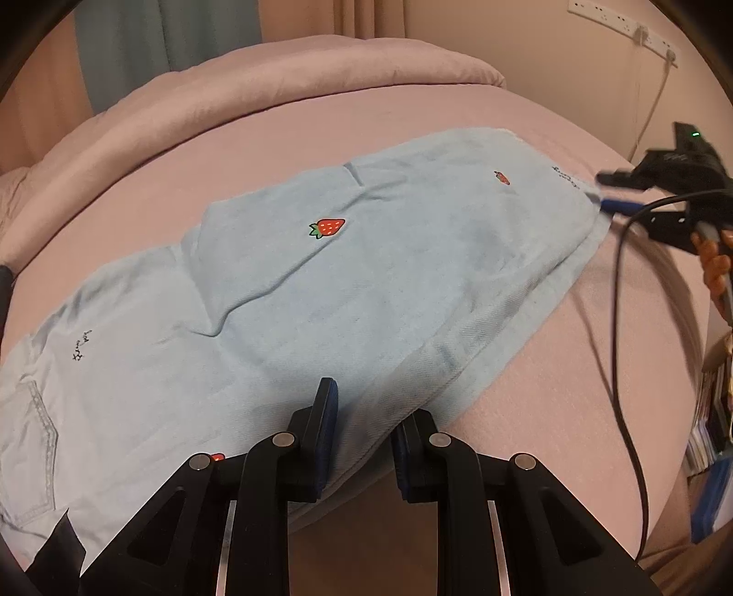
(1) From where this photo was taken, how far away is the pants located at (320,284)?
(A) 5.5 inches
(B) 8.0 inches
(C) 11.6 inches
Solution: (A)
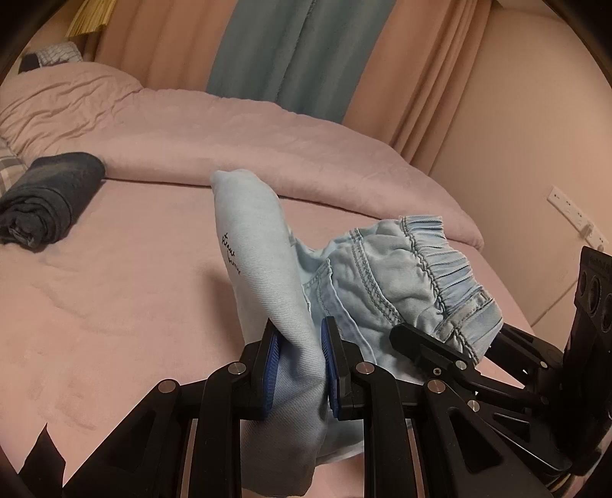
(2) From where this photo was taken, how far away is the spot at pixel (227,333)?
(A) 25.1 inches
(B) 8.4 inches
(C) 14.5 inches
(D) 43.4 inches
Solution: (B)
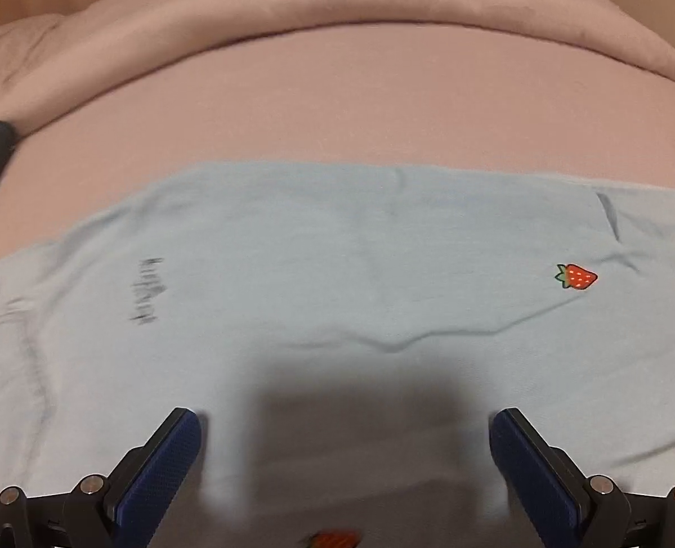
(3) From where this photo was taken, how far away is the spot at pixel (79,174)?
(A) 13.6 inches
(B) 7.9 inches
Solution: (B)
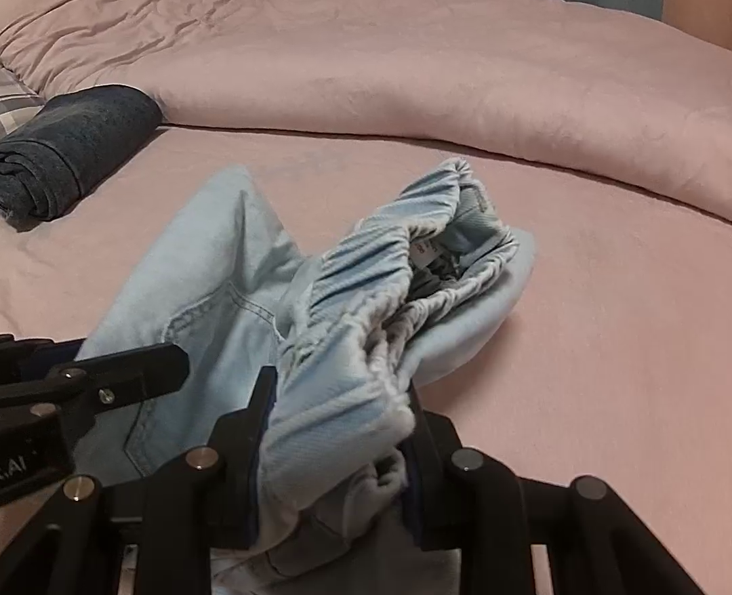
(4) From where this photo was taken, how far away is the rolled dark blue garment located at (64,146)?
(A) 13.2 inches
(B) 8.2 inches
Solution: (A)
